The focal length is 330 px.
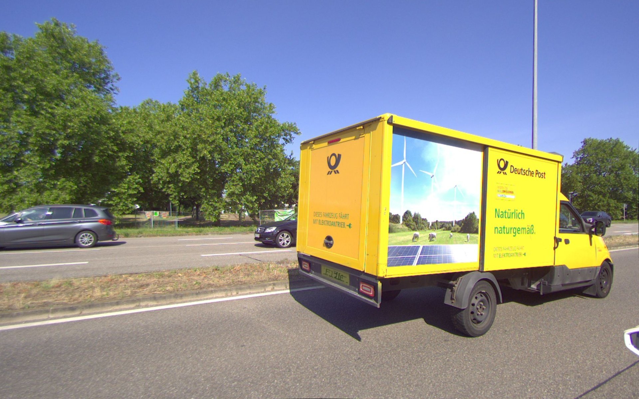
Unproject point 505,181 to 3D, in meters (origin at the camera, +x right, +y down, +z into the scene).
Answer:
(2.26, -0.25, 4.03)

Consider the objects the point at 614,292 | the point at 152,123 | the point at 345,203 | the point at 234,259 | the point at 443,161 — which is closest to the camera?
the point at 345,203

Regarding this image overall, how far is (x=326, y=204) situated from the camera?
278cm

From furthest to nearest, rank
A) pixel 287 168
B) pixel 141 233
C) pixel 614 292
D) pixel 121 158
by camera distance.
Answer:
1. pixel 121 158
2. pixel 141 233
3. pixel 614 292
4. pixel 287 168

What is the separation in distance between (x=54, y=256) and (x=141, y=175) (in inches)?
949

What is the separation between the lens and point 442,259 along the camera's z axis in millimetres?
3472

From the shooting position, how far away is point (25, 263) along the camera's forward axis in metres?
7.72

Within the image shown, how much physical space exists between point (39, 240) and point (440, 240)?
14.0 m

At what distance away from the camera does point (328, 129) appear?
279 cm

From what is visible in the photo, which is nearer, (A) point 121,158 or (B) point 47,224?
(B) point 47,224

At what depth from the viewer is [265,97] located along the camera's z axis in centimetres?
276

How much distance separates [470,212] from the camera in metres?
3.72

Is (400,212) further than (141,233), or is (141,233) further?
(141,233)

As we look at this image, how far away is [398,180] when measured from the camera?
10.5 feet

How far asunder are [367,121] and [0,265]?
9.01 metres

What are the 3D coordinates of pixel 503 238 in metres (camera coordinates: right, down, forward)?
(2.22, 0.44, 4.02)

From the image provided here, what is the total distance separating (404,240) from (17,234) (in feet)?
45.6

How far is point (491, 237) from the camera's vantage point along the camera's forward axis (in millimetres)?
3889

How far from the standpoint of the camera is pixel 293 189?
8.46ft

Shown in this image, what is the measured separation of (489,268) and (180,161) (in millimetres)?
28117

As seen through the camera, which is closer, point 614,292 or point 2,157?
point 614,292

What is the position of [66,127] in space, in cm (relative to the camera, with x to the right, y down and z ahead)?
(-1706, -476, 2186)

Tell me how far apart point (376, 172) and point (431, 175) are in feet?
2.16
